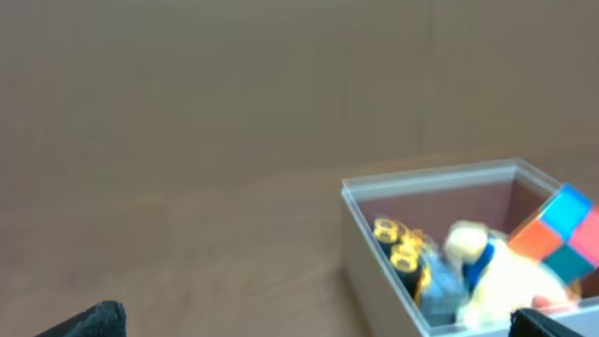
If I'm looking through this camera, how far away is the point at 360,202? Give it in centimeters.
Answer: 38.2 cm
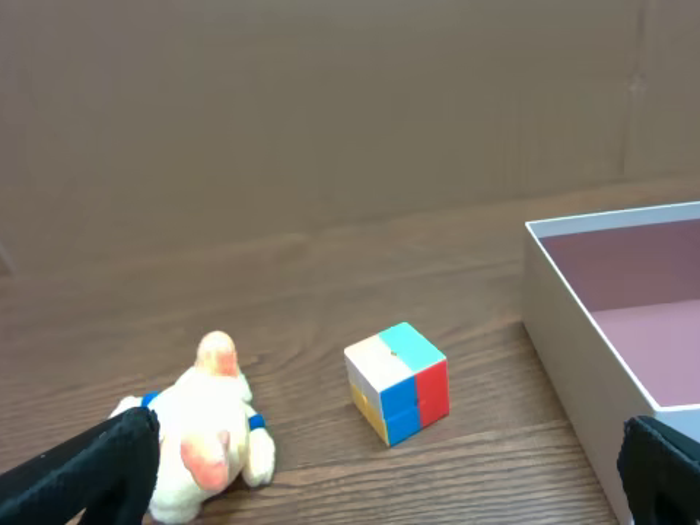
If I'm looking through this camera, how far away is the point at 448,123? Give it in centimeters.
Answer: 56.3 cm
